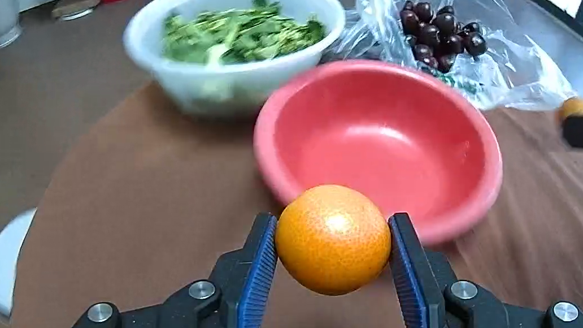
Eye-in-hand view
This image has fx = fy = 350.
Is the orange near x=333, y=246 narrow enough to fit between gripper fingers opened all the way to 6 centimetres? Yes
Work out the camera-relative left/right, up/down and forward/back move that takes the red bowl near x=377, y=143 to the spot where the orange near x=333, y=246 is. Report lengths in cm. 4.3 centimetres left, 2.4 centimetres down, 23.4 centimetres back
